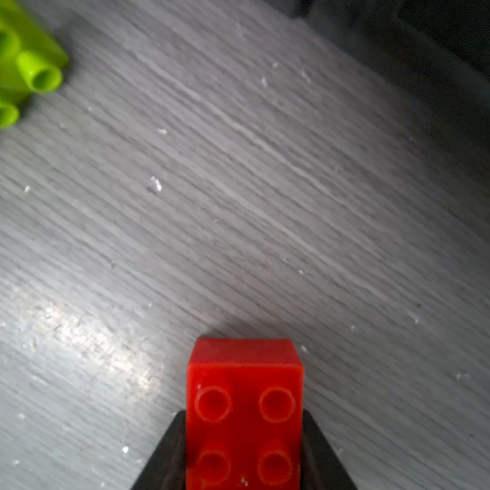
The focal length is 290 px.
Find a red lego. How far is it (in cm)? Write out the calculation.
Location: (243, 375)
Edges: (186, 427), (301, 429)
Apparent size = √((301 − 186)² + (429 − 427)²) = 115 px
True size ≈ 3.0 cm
Distance = focal length × true size ÷ apparent size = 290 × 3.0 ÷ 115 = 7.6 cm
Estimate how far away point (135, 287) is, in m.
0.09
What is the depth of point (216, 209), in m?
0.09
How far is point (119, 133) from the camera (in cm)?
8.9
